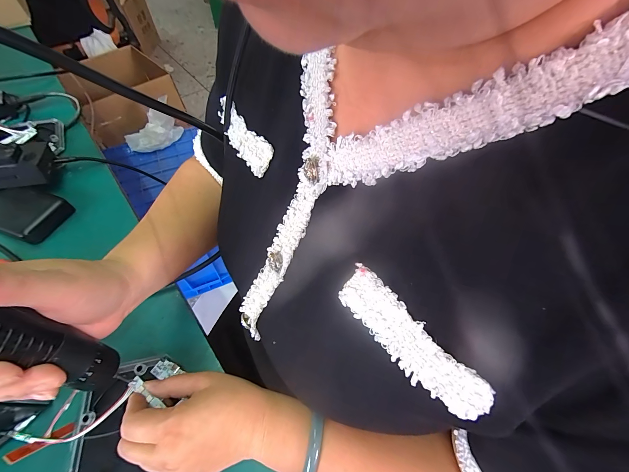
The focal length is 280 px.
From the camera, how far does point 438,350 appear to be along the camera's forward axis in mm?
128

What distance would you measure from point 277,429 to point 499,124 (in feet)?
0.879

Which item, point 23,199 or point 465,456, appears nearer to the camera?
point 465,456

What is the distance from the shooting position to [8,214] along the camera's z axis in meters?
0.381

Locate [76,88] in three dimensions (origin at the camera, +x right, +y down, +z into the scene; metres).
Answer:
(-0.692, -0.428, 0.802)

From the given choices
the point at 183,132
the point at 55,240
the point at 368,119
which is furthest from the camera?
the point at 183,132

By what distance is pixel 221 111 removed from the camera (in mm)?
254

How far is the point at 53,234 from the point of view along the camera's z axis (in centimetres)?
39.8

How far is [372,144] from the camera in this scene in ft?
0.448

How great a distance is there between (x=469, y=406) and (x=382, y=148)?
124 millimetres

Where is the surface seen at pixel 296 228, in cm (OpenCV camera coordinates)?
(-1.3, -0.5, 18.9)

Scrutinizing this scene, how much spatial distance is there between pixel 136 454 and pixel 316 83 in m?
0.305

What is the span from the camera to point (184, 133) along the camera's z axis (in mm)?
1142

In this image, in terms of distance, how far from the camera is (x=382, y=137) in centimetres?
13.1

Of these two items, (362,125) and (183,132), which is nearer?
(362,125)

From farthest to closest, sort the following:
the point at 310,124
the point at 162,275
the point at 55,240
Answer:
the point at 55,240 > the point at 162,275 > the point at 310,124

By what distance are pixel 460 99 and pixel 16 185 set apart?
582mm

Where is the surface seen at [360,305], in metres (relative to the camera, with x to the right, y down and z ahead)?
(0.026, 0.039, 0.154)

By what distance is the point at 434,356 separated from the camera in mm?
129

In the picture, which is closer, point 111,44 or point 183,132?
point 183,132

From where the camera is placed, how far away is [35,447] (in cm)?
24.4

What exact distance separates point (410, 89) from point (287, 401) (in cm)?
26.2

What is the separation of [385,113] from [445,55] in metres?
0.034
